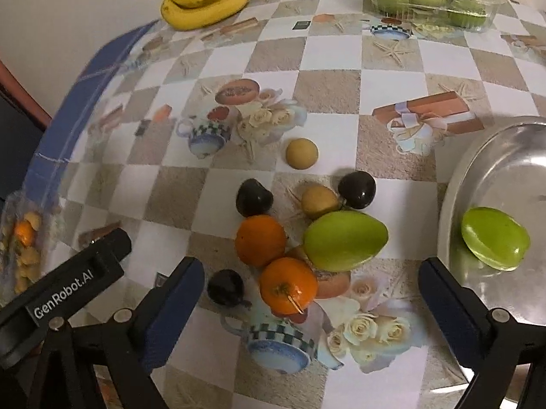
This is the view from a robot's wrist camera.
Question: Please estimate how far the metal tray located at (532, 169) lies from the green mango located at (343, 239). Use millimeters.
Answer: Around 186 millimetres

Question: Can I get the width of the green mango located at (343, 239)? Use millimeters.
Answer: Around 50 millimetres

Question: Please tell me the depth of the green mango located at (343, 239) as seen from the camera. Use millimeters.
Answer: Around 157 millimetres

